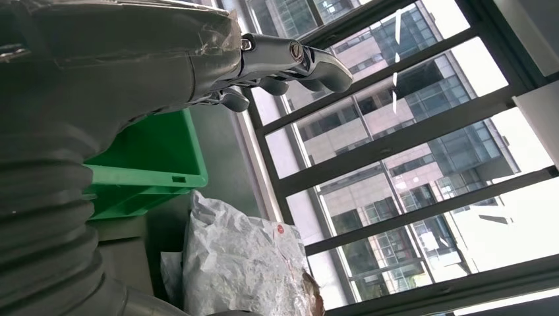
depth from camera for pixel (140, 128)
42.9 cm

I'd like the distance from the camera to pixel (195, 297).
35.1 cm

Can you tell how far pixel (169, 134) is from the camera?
40.9 cm

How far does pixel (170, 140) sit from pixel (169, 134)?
0.9 cm

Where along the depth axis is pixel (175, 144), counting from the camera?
40.2 cm

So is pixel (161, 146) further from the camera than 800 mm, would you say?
nope

